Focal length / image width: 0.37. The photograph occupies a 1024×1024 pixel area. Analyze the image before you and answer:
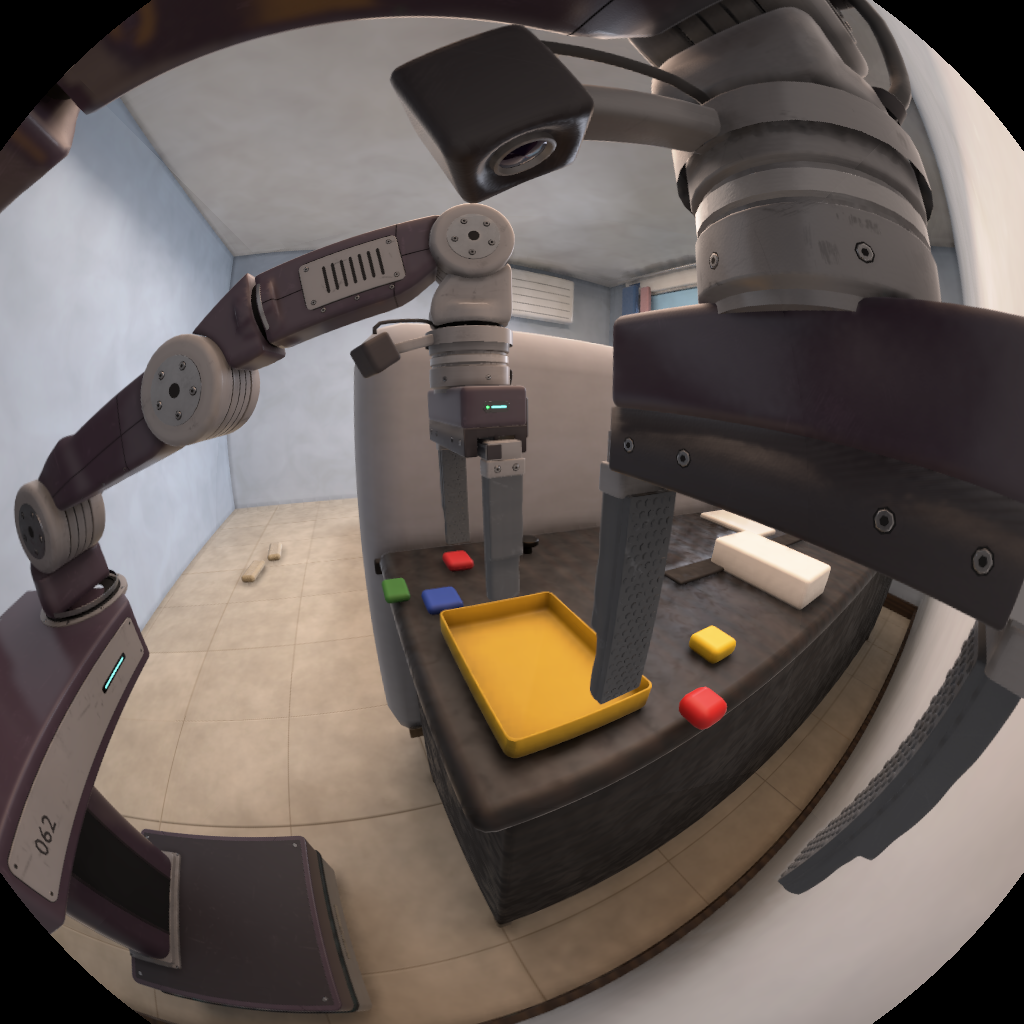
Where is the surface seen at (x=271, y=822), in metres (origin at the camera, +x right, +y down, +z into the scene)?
(-0.660, 0.852, 0.632)

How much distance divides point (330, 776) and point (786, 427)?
50.14 inches

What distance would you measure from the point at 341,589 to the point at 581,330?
12.834 ft

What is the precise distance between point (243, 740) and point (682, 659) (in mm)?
1337

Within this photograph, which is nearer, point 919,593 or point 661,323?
point 661,323

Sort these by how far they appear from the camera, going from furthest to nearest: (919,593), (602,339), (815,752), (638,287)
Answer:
(602,339) > (638,287) > (919,593) > (815,752)

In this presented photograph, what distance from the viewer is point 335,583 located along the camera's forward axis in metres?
1.990

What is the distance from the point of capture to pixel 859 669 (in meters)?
1.188

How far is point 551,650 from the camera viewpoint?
0.431m

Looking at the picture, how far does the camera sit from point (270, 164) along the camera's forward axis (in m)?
1.232

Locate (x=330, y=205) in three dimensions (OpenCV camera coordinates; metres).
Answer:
(-1.372, -2.317, 1.951)

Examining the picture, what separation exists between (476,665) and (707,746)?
353 millimetres

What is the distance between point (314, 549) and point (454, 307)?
8.493 feet

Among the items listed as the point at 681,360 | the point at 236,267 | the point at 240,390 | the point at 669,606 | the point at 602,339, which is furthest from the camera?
the point at 602,339

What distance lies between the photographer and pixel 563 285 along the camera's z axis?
3752mm

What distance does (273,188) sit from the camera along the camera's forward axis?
1507 millimetres

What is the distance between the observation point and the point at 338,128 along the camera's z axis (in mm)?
1091

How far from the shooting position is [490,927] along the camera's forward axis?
47.1 centimetres

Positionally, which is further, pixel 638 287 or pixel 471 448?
pixel 638 287

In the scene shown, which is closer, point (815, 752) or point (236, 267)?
point (815, 752)

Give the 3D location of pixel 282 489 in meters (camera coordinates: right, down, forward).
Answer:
(-2.325, -0.228, 3.335)

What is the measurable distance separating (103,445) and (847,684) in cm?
229.3

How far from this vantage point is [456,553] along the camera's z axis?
65.8 centimetres
